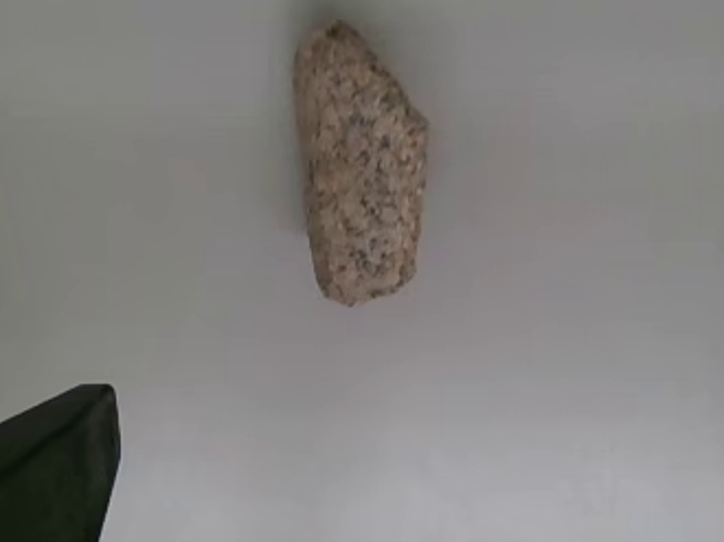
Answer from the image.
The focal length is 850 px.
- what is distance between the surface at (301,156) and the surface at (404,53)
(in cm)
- approx. 4.0 cm
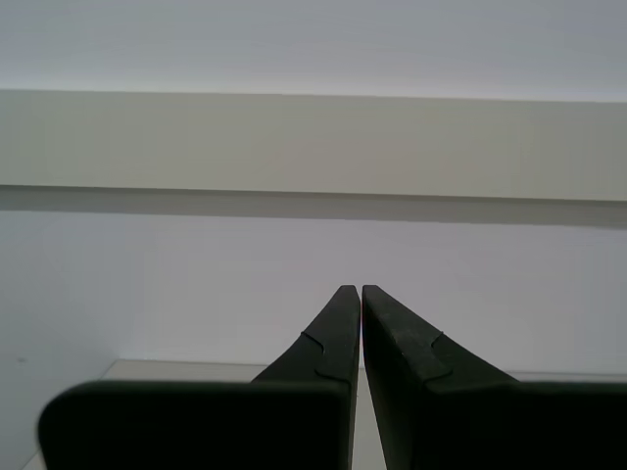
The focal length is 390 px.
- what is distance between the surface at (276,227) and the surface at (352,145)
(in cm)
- approx. 15.9 cm
